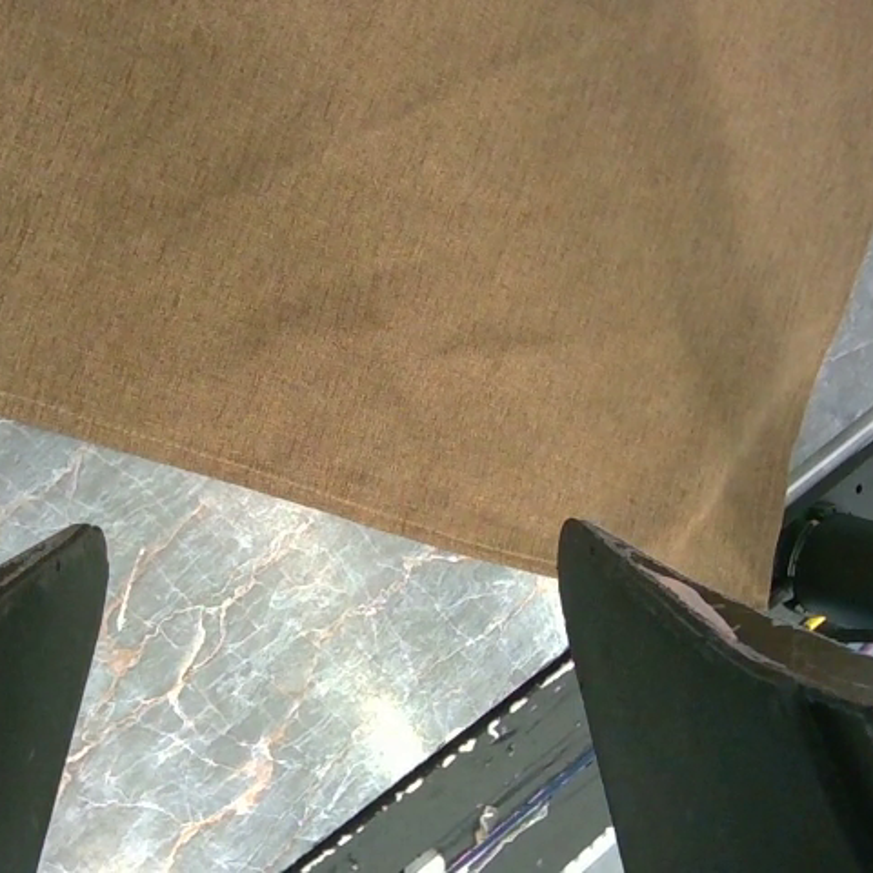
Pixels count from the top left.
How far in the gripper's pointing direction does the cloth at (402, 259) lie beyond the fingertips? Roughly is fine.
18 cm.

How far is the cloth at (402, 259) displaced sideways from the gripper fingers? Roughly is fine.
3 cm right.

